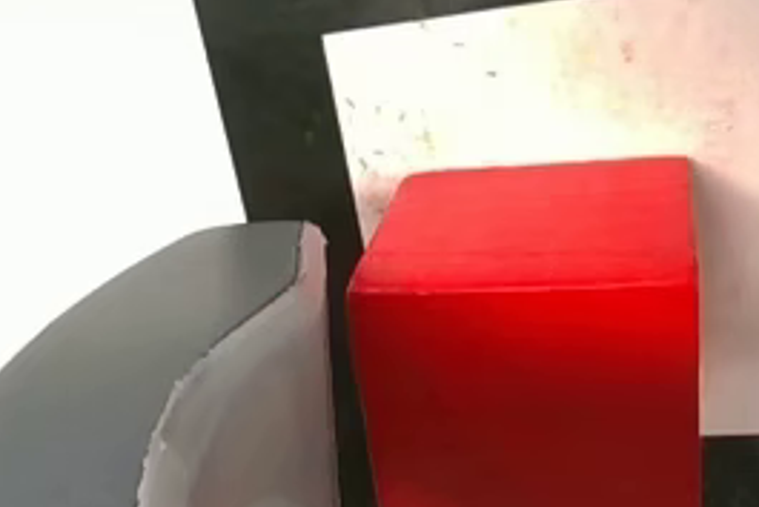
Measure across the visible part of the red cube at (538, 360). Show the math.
Physical span ≈ 3.9 cm
Edge pixels: (357, 364), (698, 358)
Span in pixels = √((698 - 357)² + (364 - 358)²) = 341 px
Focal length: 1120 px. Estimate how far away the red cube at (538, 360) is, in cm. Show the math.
Depth = focal length · physical span / span in pixels = 1120 · 3.9 / 341 = 12.8 cm
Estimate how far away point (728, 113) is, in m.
0.151
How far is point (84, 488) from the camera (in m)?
0.084
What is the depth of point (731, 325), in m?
0.165
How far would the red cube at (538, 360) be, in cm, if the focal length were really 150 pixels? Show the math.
Depth = focal length · physical span / span in pixels = 150 · 3.9 / 341 = 1.7 cm
